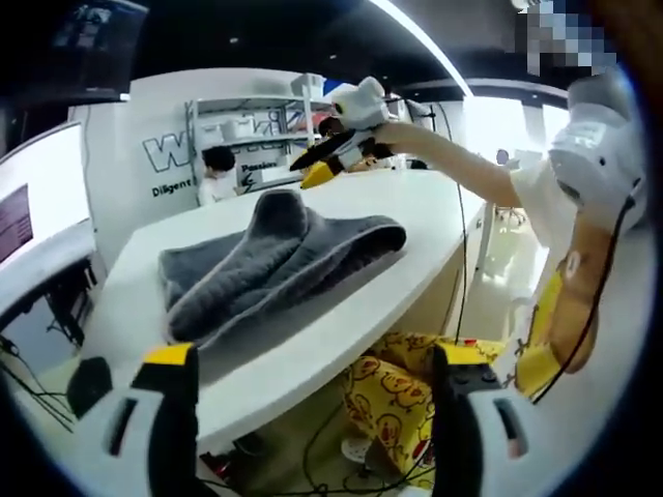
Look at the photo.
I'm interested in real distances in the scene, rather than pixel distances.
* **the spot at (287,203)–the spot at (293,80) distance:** 3927 mm
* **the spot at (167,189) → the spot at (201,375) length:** 3067 mm
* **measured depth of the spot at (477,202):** 628 mm
